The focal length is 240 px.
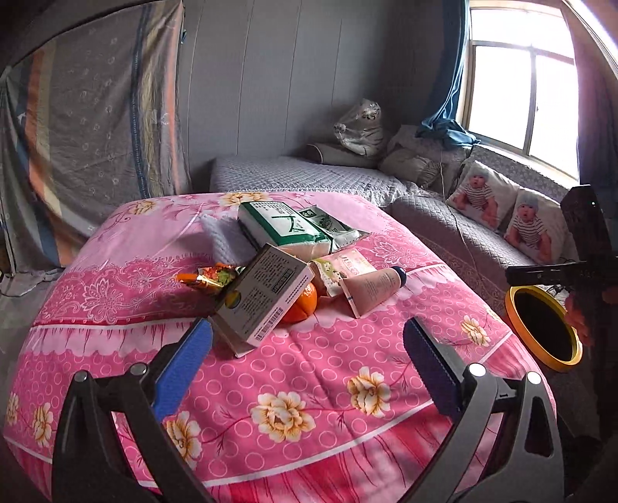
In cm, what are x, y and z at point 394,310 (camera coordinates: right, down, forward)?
(11.3, 7.6, 29.0)

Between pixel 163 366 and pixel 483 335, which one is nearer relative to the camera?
pixel 163 366

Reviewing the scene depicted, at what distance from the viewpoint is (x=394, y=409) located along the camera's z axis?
0.550ft

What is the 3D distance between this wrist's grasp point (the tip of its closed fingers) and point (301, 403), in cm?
10.1

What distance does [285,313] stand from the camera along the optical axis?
0.758 ft

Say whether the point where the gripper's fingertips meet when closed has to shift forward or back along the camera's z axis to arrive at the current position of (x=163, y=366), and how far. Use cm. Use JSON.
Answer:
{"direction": "back", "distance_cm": 6.4}

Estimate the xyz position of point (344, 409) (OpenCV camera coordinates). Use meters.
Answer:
(0.030, 0.135, 0.170)

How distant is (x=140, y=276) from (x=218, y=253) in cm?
12.5

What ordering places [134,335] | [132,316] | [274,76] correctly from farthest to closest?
[274,76], [132,316], [134,335]

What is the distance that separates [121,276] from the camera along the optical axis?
0.872ft

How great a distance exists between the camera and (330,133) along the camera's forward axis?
1951 millimetres

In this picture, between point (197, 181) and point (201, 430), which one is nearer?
point (201, 430)

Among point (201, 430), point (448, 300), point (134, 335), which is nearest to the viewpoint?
point (201, 430)

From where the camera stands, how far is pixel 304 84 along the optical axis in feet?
5.319

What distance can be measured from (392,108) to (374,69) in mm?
472

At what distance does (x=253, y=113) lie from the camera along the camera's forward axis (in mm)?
1610

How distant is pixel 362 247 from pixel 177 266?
0.999 feet

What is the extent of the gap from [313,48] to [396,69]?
95.7cm

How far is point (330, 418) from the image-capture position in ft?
0.524

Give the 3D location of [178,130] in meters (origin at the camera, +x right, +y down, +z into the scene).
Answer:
(-0.795, -0.738, 1.154)

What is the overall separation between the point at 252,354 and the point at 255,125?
1.868 meters

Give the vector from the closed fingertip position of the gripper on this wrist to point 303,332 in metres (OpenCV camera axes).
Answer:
(-0.005, 0.053, 0.119)

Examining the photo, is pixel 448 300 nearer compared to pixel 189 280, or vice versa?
pixel 189 280

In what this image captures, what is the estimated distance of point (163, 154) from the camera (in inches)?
42.03

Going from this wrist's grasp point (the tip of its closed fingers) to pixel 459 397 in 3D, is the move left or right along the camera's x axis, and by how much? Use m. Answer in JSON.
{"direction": "right", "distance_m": 0.049}

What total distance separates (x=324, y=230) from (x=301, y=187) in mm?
755

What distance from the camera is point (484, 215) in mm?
1068
